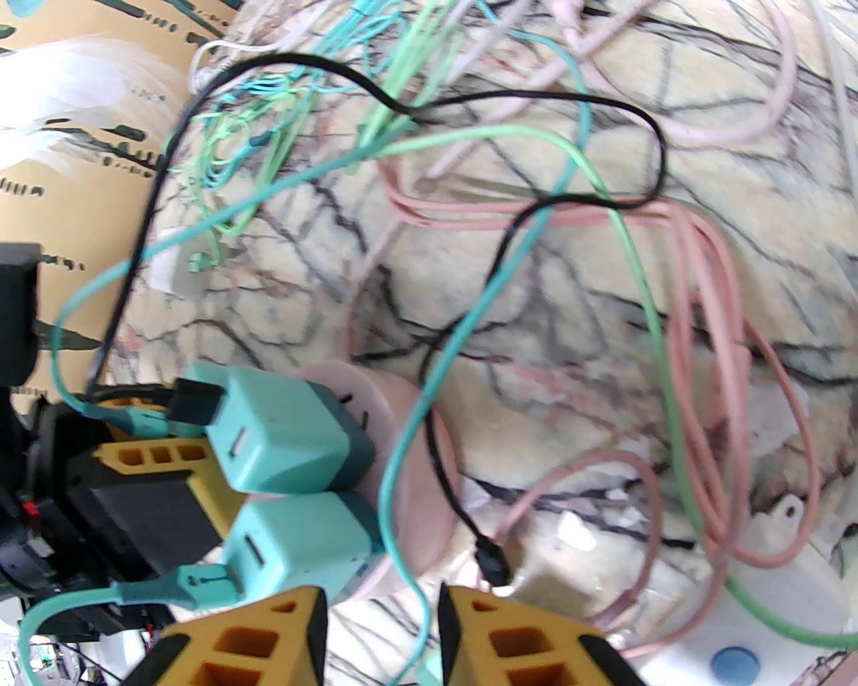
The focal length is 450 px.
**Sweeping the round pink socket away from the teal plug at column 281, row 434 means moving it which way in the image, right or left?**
right

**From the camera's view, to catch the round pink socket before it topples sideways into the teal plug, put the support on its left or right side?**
left

